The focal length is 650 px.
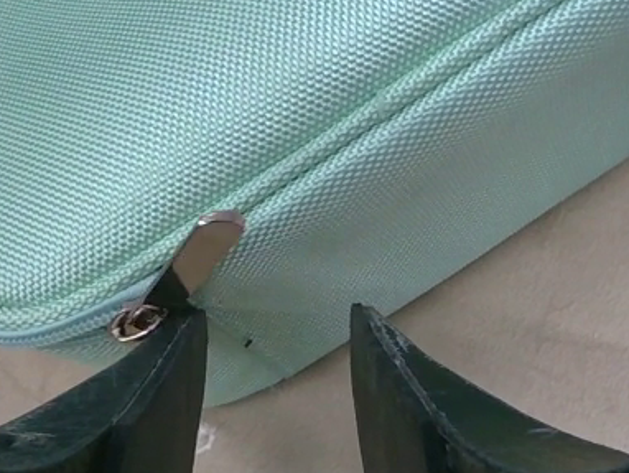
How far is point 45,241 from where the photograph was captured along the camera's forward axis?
13.5 cm

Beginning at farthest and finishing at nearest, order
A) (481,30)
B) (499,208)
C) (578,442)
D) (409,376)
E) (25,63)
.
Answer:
(499,208) → (25,63) → (481,30) → (409,376) → (578,442)

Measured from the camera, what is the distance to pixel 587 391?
0.621ft

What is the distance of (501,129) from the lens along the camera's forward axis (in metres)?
0.148

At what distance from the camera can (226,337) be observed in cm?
16.5

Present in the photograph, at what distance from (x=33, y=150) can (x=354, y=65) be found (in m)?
0.075

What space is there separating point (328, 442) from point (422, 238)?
0.074 meters

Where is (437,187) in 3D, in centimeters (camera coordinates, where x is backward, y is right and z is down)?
(-15.6, 2.9, -1.2)

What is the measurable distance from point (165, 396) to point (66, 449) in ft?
0.108

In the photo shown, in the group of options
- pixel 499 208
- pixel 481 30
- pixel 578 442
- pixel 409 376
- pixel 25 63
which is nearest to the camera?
pixel 578 442

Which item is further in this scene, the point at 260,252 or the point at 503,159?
the point at 503,159

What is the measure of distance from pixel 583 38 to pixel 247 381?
0.127 metres

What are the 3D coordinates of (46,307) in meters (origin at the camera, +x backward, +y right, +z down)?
(-0.132, -0.056, 0.015)

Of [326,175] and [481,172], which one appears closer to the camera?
[326,175]

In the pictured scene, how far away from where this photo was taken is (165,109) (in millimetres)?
138

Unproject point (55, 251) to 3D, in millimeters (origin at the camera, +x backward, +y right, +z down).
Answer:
(-133, -55, 3)

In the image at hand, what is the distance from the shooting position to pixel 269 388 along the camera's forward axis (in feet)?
0.700

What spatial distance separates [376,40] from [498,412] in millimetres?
76

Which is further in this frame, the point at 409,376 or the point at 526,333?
the point at 526,333

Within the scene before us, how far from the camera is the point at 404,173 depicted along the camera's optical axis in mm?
144

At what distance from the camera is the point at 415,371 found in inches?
3.98

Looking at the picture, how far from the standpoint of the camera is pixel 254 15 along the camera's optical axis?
13.8 cm

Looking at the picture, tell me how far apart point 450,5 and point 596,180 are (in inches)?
4.33
